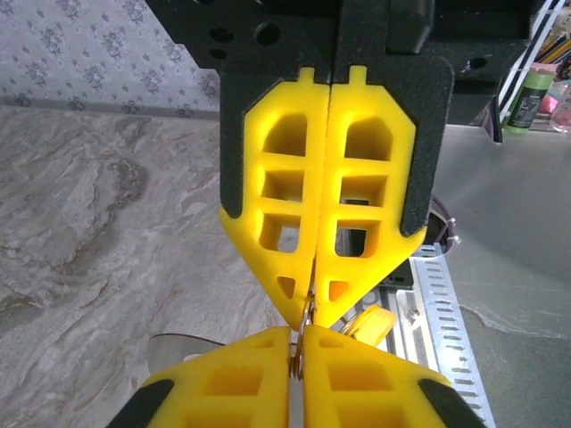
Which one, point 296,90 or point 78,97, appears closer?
point 296,90

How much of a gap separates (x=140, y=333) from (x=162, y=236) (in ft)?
0.428

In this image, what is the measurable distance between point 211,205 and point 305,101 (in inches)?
16.75

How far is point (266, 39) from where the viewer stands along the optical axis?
0.086 metres

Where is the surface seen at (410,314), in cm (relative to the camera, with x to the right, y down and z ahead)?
(13.3, 11.0, 38.4)

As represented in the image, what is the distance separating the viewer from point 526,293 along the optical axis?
0.407 m

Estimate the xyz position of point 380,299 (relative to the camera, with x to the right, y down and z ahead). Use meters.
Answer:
(0.103, 0.096, 0.397)

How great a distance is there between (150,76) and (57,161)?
9.89 inches

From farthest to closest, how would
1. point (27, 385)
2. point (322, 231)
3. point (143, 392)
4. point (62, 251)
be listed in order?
point (62, 251) → point (27, 385) → point (322, 231) → point (143, 392)

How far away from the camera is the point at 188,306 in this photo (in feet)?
1.242

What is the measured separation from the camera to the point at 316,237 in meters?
0.085

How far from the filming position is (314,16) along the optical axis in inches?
3.15

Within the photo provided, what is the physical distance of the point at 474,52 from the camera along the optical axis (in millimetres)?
98

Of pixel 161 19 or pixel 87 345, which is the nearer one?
pixel 161 19

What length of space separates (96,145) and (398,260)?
2.027 ft

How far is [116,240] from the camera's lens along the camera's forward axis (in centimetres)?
43.8

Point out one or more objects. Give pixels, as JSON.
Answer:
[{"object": "keyring", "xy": [306, 314]}]

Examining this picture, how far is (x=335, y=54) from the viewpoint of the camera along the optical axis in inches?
3.02
